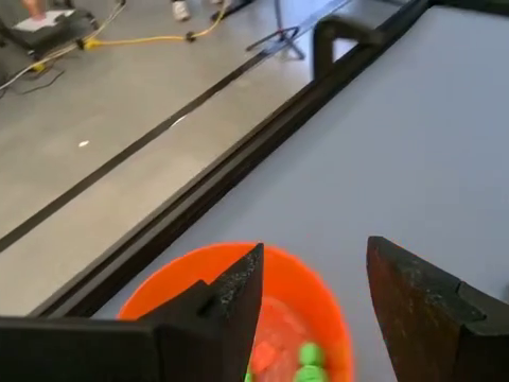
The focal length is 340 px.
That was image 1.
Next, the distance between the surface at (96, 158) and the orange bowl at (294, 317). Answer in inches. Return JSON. {"value_in": 65.3}
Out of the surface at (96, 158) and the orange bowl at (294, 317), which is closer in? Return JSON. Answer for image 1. {"value": "orange bowl at (294, 317)"}
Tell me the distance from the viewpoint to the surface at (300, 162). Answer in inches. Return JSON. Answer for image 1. {"value_in": 11.1}
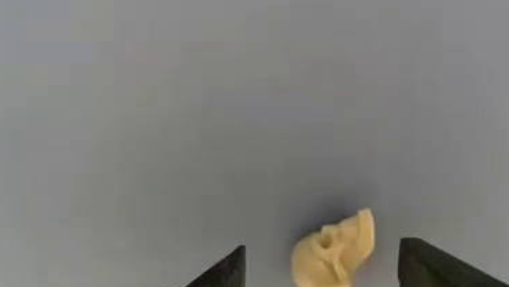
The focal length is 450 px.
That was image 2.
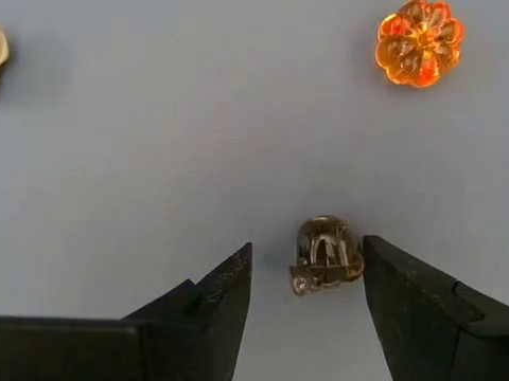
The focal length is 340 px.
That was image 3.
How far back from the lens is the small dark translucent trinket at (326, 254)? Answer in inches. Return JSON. {"value_in": 3.7}
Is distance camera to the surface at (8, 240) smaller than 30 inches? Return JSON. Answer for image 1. {"value": false}
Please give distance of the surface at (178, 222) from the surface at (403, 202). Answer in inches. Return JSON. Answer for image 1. {"value_in": 6.5}
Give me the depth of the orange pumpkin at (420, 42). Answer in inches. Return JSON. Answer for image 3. {"value_in": 3.6}
